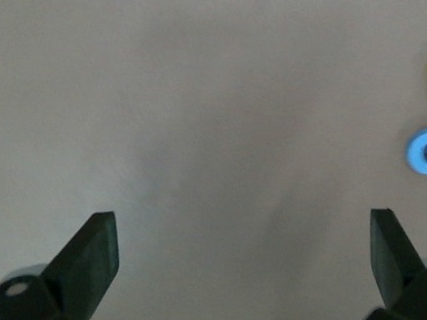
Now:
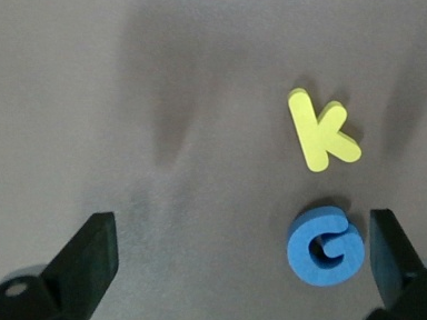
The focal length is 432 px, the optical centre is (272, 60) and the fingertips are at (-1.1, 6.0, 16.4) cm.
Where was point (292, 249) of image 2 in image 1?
[411, 150]
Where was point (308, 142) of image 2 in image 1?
out of view
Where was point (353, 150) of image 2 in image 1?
out of view
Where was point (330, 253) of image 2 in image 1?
out of view
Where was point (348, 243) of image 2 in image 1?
out of view
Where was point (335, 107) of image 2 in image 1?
out of view
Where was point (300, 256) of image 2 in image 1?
[416, 154]
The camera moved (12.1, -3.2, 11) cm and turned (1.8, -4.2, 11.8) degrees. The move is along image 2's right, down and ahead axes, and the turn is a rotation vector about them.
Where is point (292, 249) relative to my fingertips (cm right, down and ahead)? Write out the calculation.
Match in image 1: (411, 150)
Lens distortion: small
Without the rotation = (411, 150) rotated by (-1.8, 4.2, -11.8) degrees = (465, 132)
Shift in x = 465 - 292 = 173 px
Pixels from centre = 465 - 272 = 193 px
Depth = (focal length × move right - pixels from centre × move ahead) / shift = (432 × 12.1 - 193 × 11) / 173 = (5227.2 - 2123) / 173 = 3104.2 / 173 = 17.9 cm
Right of the camera = (x - centre x) × depth / focal length = (292 - 272) × 17.9 / 432 = 0.8 cm
Down from the camera = (y - centre y) × depth / focal length = (249 - 60) × 17.9 / 432 = 7.8 cm
From the fingertips = (right, down, depth) - fingertips = (0.8, 7.8, 17.9) - (-1.1, 6.0, 16.4) = (1.9, 1.8, 1.5) cm
Would closing now pinch that exact spot? no
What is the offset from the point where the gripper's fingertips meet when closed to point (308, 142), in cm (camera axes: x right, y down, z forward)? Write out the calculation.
Match in image 1: out of view, so can't triangulate
Depth by eye ≈ 17.1 cm
Right of the camera = (x - centre x) × depth / focal length = (308 - 272) × 17.1 / 432 = 1.4 cm
Down from the camera = (y - centre y) × depth / focal length = (142 - 60) × 17.1 / 432 = 3.2 cm
From the fingertips = (right, down, depth) - fingertips = (1.4, 3.2, 17.1) - (-1.1, 6.0, 16.4) = (2.5, -2.8, 0.7) cm
Would closing now pinch that exact spot? no
